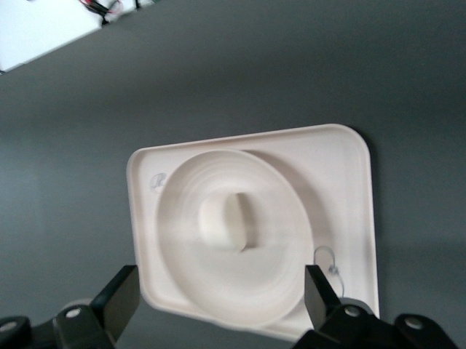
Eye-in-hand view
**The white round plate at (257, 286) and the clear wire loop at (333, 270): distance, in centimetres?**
About 8.8 centimetres

